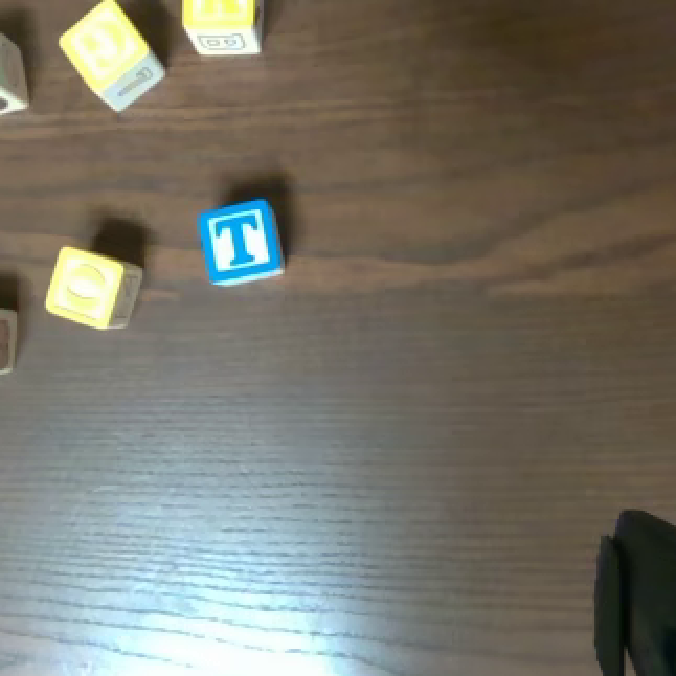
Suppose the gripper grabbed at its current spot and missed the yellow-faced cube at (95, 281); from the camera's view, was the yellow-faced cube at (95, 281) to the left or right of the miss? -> Left.
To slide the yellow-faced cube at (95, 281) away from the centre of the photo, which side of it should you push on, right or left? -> Right.
